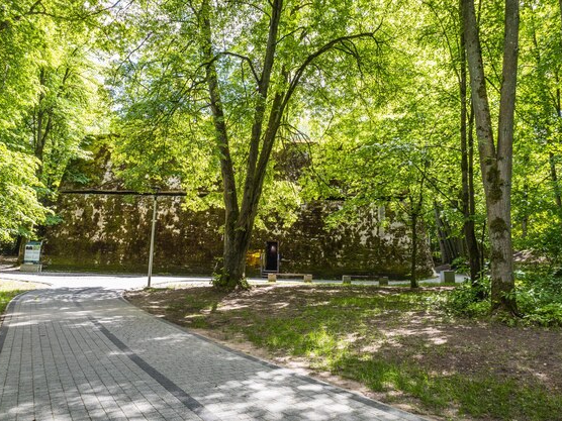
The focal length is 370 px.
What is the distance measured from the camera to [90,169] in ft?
96.3

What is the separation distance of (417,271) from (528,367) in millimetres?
19530

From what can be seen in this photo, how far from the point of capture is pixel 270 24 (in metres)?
12.4

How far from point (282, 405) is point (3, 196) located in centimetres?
1295

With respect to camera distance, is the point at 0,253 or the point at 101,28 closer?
the point at 101,28

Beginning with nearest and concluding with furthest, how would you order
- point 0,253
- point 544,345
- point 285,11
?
1. point 544,345
2. point 285,11
3. point 0,253

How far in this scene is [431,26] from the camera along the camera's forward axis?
39.8 feet

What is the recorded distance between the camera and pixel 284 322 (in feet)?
28.4

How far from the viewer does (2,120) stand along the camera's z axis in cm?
1428

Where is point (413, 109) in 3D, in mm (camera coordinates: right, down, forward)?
(4561, -3474, 12812)

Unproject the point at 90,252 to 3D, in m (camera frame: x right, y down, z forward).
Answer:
(-13.41, 2.99, 25.59)

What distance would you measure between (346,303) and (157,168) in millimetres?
7169

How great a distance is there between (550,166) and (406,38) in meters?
6.67

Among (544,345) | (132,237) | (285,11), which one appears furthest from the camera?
(132,237)

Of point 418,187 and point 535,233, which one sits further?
point 418,187

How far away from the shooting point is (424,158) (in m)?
12.0

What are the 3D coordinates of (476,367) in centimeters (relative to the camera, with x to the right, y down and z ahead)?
(269, 217, 516)

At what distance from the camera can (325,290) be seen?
1489 centimetres

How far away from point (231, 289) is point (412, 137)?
27.6 feet

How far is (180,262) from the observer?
25.4m

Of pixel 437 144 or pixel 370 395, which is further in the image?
pixel 437 144

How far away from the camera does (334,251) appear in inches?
992

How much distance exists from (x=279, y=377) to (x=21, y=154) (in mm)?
13806
